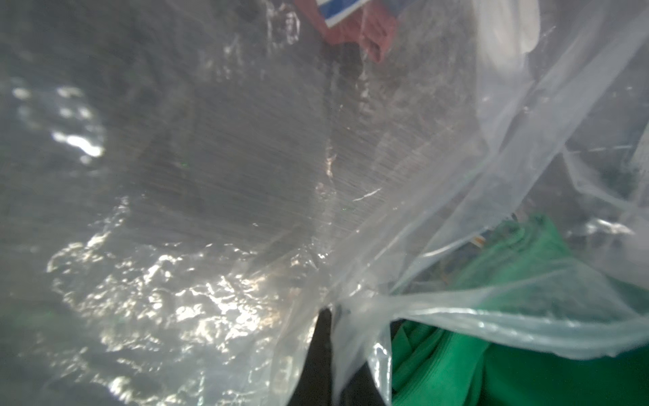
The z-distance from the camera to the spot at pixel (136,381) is 11 centimeters.
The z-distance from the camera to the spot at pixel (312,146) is 13 centimeters.
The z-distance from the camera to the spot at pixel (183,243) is 11 centimeters.
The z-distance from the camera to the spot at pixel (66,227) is 9 centimeters.
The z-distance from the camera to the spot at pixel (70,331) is 10 centimeters.
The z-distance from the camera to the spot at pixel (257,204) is 12 centimeters.
